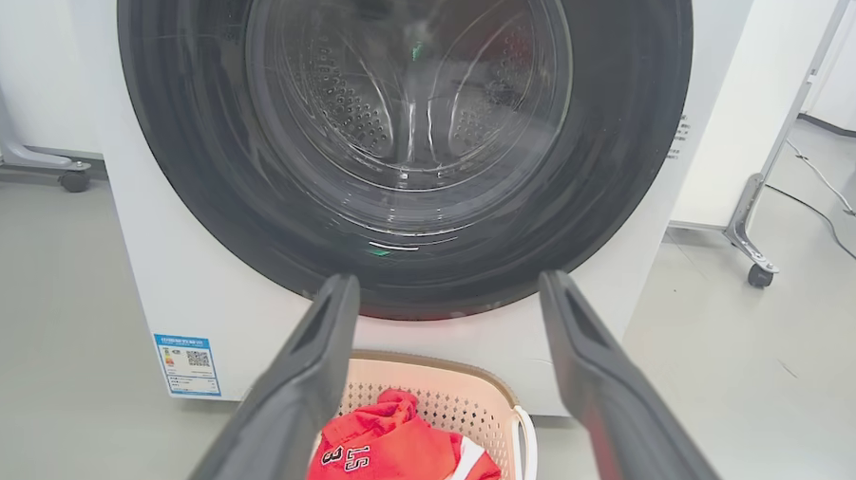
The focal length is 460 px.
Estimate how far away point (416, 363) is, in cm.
55.3
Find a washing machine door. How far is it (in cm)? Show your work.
Pixel: (193, 109)
Edge pixels: (130, 95), (684, 95)
Size in the image = 684 - 130 = 554 px
Real size ≈ 48.6 cm
Depth = focal length · real size / size in the image = 460 · 48.6 / 554 = 40.4 cm
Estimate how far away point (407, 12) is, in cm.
43.6
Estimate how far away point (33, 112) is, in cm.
101.3
